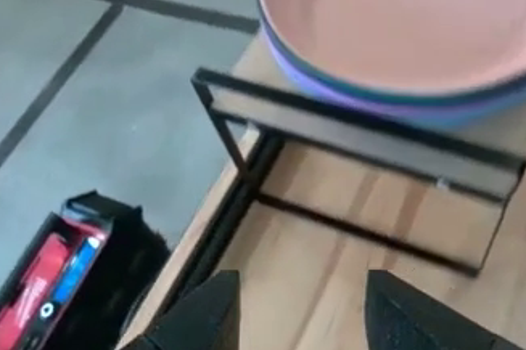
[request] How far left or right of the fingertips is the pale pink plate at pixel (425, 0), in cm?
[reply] right: 9.0 centimeters
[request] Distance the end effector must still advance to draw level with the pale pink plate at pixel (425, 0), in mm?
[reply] roughly 248 millimeters
